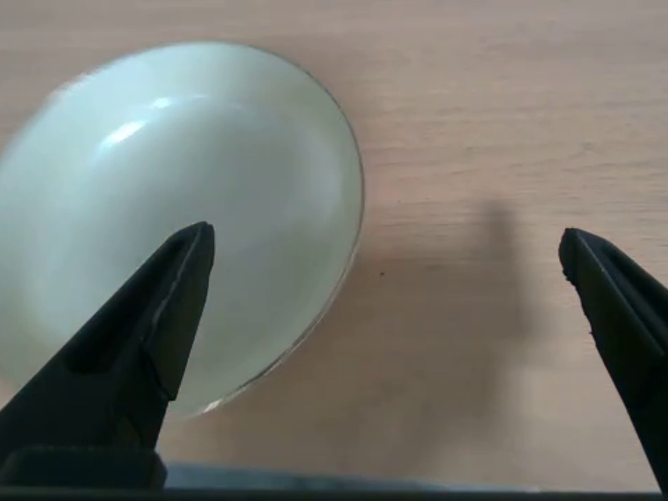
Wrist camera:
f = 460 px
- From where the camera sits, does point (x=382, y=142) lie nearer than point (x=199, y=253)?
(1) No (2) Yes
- (1)
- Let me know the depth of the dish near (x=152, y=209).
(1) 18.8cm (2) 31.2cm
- (1)
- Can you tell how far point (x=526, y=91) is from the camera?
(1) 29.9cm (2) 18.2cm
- (2)
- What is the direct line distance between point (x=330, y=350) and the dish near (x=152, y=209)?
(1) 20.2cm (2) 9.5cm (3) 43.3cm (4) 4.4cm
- (2)
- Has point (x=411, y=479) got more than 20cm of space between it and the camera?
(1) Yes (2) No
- (2)
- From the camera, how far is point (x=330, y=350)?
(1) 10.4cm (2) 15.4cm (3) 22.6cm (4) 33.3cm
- (2)
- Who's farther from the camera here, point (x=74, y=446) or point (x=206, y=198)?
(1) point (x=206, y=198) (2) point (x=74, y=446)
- (1)
